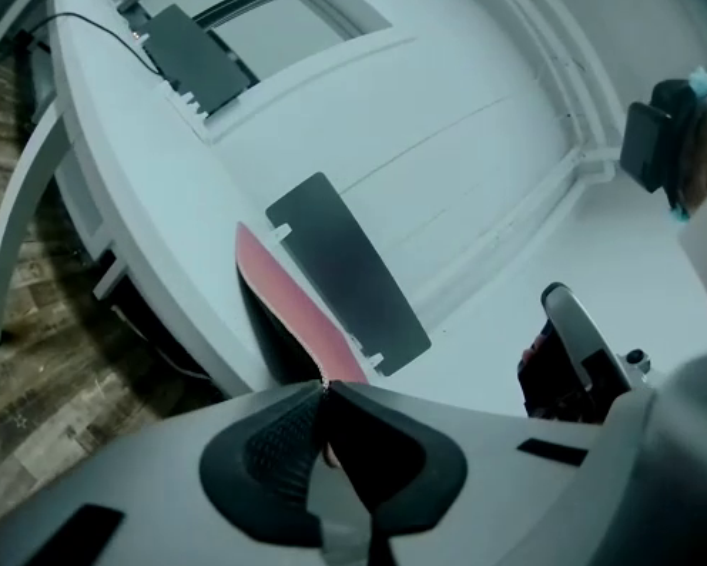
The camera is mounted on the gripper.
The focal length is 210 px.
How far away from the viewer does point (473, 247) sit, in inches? 35.2 in.
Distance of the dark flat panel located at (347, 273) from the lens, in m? 0.753 m.
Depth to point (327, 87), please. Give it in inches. 27.0 in.
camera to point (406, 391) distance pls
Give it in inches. 37.7 in.
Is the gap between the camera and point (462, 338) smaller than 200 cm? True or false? True.
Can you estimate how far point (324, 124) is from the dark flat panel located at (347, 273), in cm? 59.6 cm.
